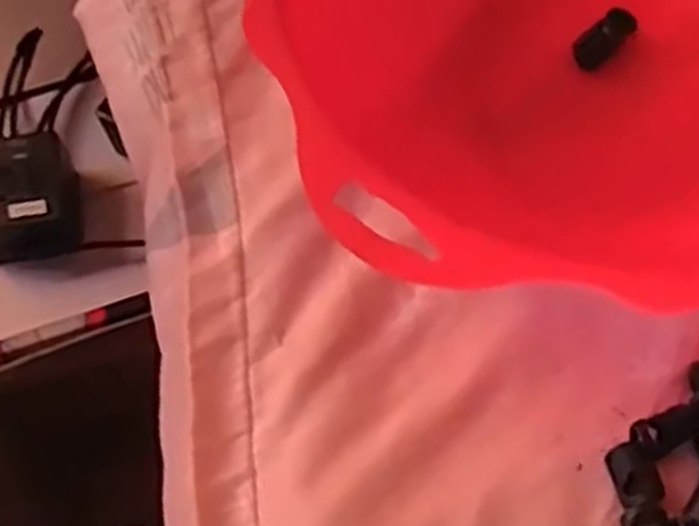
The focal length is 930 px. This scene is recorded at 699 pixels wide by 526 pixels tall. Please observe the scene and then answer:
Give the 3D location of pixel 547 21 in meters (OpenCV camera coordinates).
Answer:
(0.078, -0.094, 0.369)

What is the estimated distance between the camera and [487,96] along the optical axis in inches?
14.07

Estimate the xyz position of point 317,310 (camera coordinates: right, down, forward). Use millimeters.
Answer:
(-11, 17, 325)

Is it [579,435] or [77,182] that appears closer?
[579,435]

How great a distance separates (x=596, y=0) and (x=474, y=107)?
68 millimetres

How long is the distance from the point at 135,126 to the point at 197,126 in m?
0.028

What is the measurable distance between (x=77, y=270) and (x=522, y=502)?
1.661 feet

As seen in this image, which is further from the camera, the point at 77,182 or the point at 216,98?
the point at 77,182

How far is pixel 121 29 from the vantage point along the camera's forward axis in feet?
1.299

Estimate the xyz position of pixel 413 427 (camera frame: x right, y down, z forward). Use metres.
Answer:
(0.021, 0.054, 0.301)

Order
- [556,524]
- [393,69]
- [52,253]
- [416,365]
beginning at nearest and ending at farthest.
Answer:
1. [556,524]
2. [416,365]
3. [393,69]
4. [52,253]

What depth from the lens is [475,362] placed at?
0.312 metres

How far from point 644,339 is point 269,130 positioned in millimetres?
158

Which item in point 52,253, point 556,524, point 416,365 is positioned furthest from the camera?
point 52,253

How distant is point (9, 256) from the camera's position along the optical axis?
0.698 m

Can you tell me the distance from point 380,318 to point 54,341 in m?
0.415

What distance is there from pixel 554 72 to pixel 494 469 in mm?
162

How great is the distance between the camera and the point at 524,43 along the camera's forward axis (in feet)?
1.203

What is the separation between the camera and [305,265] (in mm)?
335

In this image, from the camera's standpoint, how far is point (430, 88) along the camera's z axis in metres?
0.353

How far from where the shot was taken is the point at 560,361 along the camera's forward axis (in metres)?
0.310

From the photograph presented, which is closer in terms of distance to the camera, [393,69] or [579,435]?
[579,435]

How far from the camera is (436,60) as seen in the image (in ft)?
1.170
